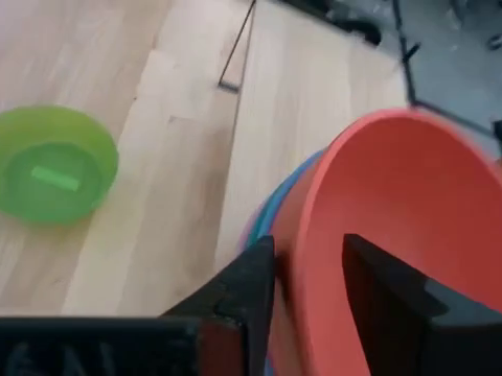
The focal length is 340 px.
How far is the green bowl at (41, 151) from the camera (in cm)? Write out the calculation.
Actual span ~ 11.1 cm
Edge pixels: (38, 222), (43, 107)
Span in pixels = sqrt((43 - 38)**2 + (222 - 107)**2) = 115 px
Distance = focal length * actual span / span in pixels = 340 * 11.1 / 115 = 32.8 cm
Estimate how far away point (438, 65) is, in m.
2.583
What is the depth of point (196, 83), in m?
0.471
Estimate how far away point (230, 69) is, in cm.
50.6
